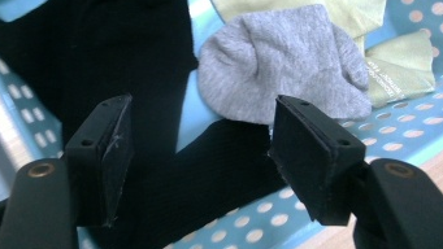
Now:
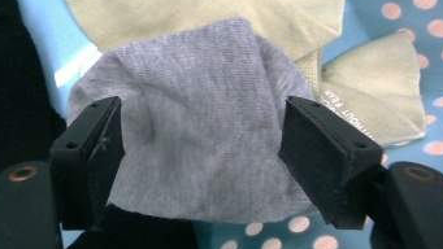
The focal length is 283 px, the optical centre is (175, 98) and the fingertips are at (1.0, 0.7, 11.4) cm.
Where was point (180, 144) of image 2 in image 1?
[280, 74]
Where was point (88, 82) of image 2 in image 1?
[221, 34]
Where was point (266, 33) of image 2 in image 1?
[333, 19]
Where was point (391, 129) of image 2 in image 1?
[413, 84]
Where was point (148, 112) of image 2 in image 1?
[256, 57]
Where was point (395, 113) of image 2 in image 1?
[416, 75]
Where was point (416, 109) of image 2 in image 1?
[429, 77]
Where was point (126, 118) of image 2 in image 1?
[240, 62]
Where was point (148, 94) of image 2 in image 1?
[258, 45]
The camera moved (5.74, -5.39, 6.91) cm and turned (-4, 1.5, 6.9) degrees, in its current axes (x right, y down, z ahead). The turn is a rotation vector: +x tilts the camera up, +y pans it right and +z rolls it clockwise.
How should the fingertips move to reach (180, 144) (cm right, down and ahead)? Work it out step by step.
In image 1: (280, 74)
Lens distortion: small
Corrected for the turn = (280, 74) rotated by (4, -1.5, -6.9) degrees = (268, 42)
Parallax in y = 42 - 144 = -102 px
Pixels from centre = 42 - 98 = -56 px
Depth = (focal length × move down - pixels from centre × move ahead) / parallax = (283 × (-5.39) - (-56) × 6.91) / (-102) = (-1525.37 - (-386.96)) / (-102) = -1138.41 / (-102) = 11.2 cm
Right of the camera = (x - centre x) × depth / focal length = (180 - 175) × 11.2 / 283 = 0.2 cm
Down from the camera = (y - centre y) × depth / focal length = (144 - 98) × 11.2 / 283 = 1.8 cm
Offset = (right, down, depth) - fingertips = (0.2, 1.8, 11.2) - (1.0, 0.7, 11.4) = (-0.8, 1.1, -0.2) cm
Is that point where the fingertips would close? yes
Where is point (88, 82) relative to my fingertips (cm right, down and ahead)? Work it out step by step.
In image 1: (221, 34)
Lens distortion: small
Corrected for the turn = (221, 34) rotated by (4, -1.5, -6.9) degrees = (205, 8)
Parallax in x = 205 - 88 = 117 px
Pixels from centre = 205 - 175 = 30 px
Depth = (focal length × move right - pixels from centre × move ahead) / parallax = (283 × 5.74 - 30 × 6.91) / 117 = (1624.42 - 207.3) / 117 = 1417.12 / 117 = 12.1 cm
Right of the camera = (x - centre x) × depth / focal length = (88 - 175) × 12.1 / 283 = -3.7 cm
Down from the camera = (y - centre y) × depth / focal length = (82 - 98) × 12.1 / 283 = -0.7 cm
Offset = (right, down, depth) - fingertips = (-3.7, -0.7, 12.1) - (1.0, 0.7, 11.4) = (-4.7, -1.4, 0.7) cm
Is that point where the fingertips would close? maybe
